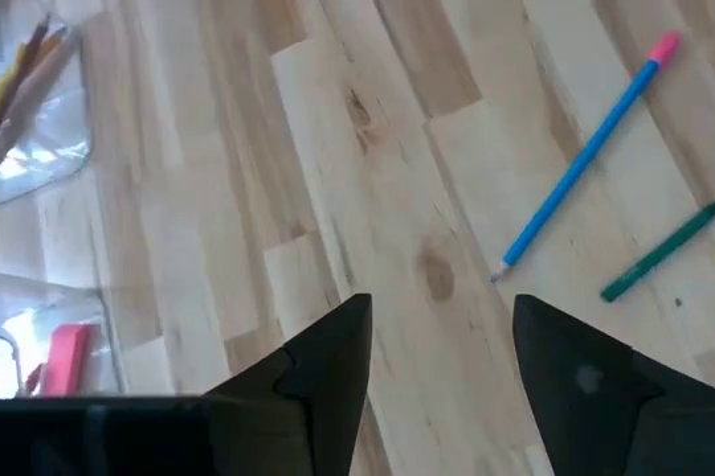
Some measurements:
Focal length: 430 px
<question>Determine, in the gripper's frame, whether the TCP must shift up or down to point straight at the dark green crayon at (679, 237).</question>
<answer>down</answer>
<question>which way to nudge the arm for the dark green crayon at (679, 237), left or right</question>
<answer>right</answer>
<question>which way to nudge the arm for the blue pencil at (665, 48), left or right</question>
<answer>right</answer>
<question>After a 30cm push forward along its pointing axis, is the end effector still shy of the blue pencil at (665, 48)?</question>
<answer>no</answer>
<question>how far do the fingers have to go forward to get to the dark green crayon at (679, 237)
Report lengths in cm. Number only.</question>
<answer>13.1</answer>
